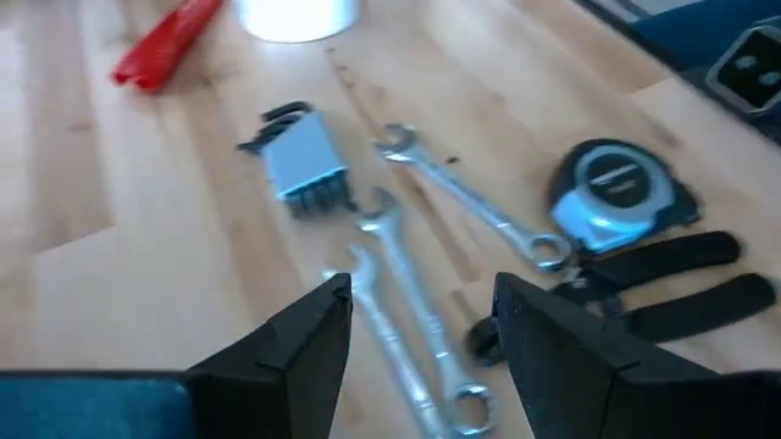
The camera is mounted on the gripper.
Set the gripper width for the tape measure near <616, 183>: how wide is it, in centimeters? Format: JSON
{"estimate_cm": 6.6}

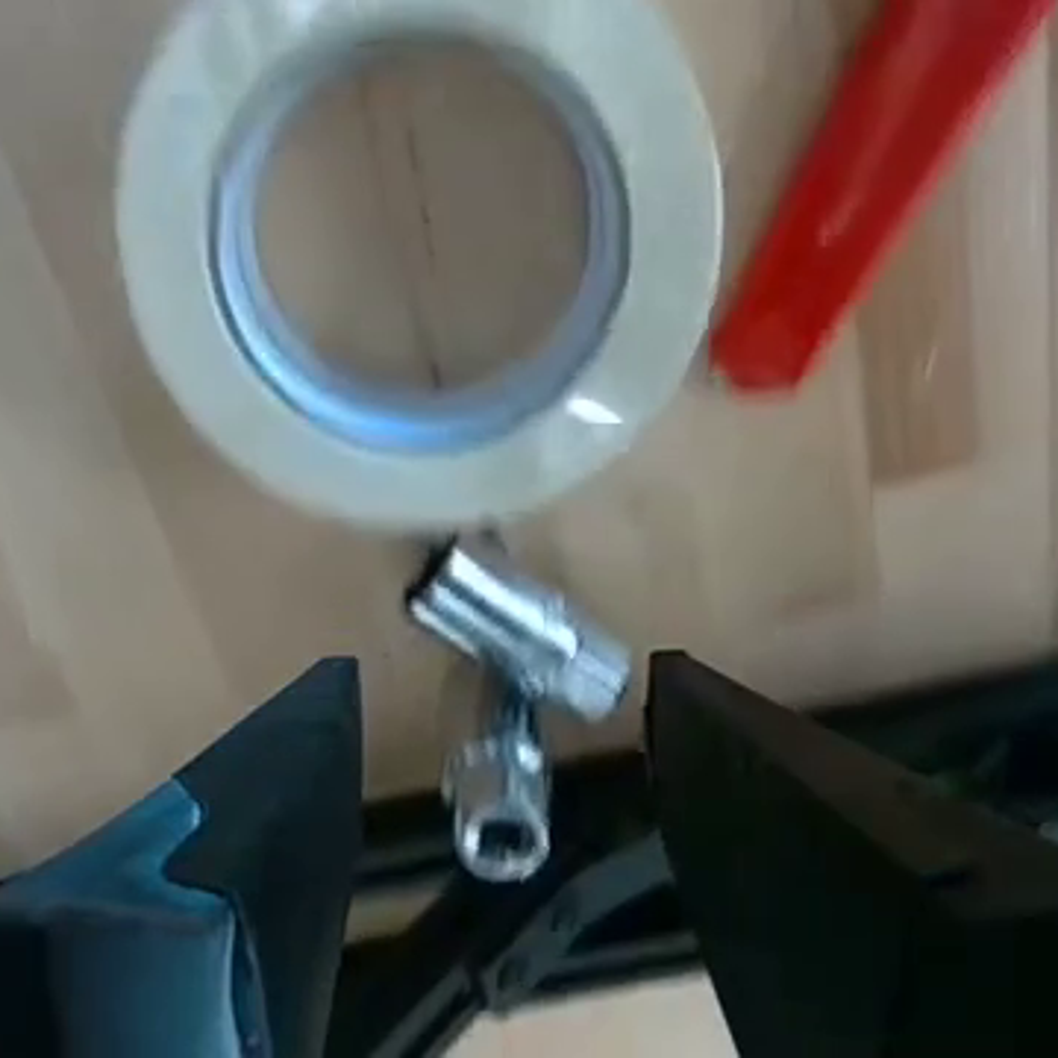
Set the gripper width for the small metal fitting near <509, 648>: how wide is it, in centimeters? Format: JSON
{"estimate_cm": 2.4}

